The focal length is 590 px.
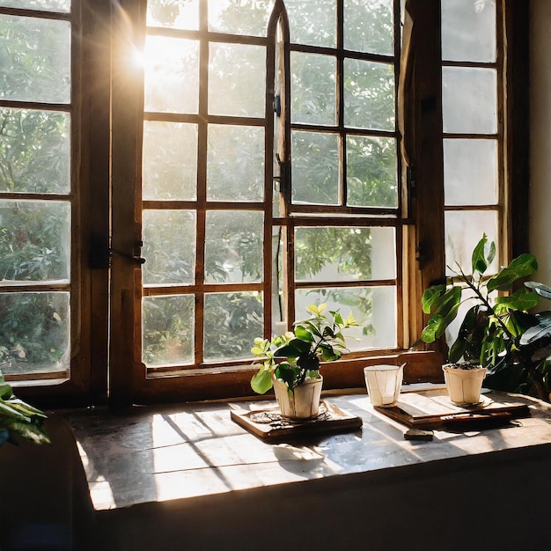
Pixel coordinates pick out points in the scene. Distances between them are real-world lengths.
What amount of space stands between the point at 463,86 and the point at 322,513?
6.21 feet

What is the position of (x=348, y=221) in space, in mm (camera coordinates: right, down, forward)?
(288, -215, 2357)

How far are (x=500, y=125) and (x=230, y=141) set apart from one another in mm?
1230

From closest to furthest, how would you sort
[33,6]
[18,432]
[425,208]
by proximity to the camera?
[18,432] → [33,6] → [425,208]

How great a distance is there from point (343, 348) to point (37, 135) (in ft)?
4.01

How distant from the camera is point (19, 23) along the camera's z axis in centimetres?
193

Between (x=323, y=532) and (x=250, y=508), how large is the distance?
22 cm

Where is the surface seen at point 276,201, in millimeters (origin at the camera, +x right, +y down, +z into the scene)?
(5, -290, 2314)

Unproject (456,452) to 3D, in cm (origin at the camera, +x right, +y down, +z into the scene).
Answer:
(49, 48, 159)

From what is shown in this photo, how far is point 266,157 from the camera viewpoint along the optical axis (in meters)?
2.21

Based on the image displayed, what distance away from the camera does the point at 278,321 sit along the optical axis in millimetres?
2293

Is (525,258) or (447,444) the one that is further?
(525,258)

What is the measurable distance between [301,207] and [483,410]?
973 mm

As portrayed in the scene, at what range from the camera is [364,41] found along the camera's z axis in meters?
2.38

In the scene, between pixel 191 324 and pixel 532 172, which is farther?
pixel 532 172

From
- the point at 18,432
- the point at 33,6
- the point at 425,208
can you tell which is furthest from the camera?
the point at 425,208

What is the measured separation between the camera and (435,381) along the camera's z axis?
2428 mm

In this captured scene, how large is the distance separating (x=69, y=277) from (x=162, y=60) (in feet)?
2.74

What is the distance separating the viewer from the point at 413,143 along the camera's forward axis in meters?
2.43

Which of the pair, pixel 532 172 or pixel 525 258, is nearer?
pixel 525 258

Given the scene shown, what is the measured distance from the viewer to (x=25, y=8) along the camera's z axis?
1.93m

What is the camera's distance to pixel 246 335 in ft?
7.27

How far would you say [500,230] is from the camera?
261cm
